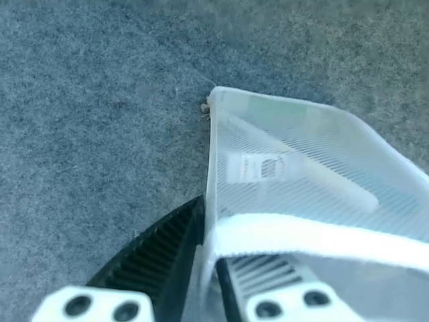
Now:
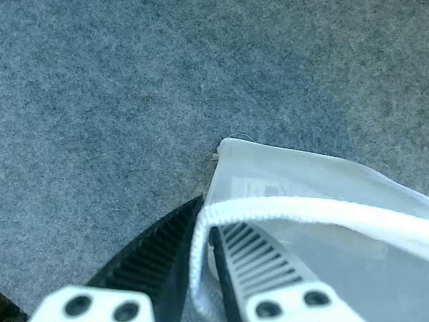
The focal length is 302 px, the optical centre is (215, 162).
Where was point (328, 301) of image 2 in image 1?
on the gripper
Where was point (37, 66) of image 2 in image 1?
[2, 76]
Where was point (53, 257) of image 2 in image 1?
[24, 280]
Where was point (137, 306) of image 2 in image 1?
on the gripper
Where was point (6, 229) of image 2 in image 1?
out of view
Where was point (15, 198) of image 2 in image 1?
out of view
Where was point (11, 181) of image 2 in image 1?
out of view
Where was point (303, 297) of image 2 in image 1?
on the gripper
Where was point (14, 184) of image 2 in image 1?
out of view
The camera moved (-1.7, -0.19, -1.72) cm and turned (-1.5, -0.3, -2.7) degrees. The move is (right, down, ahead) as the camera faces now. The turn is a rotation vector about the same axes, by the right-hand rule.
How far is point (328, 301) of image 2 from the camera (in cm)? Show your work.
Match in image 1: it moves with the camera, so can't triangulate
Estimated depth ≈ 7.3 cm
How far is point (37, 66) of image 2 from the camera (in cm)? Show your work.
Match in image 1: (2, 76)
Lens distortion: small
With the camera's turn undone = (2, 76) rotated by (1.5, 0.3, 2.7) degrees = (7, 58)
Disparity in x = 7 - 37 = -30 px
Pixels from centre = 7 - 215 = -208 px
Depth = (focal length * move right - pixels from centre * move ahead) / disparity = (302 * (-1.7) - (-208) * (-1.72)) / (-30) = (-513.4 - 357.76) / (-30) = -871.16 / (-30) = 29.0 cm
